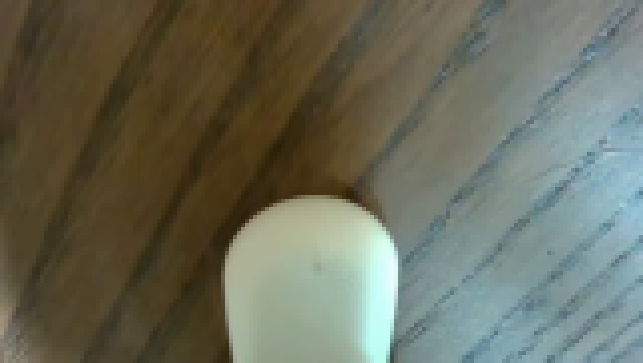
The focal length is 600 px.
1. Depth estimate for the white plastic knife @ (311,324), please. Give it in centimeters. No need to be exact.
8
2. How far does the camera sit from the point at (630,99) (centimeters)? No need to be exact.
7
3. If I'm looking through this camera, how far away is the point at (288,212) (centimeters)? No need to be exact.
8
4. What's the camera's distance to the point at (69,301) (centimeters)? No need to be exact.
8
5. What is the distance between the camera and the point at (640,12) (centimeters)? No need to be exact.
7
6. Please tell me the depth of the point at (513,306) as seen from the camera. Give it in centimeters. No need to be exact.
8
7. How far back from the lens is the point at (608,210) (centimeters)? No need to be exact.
8
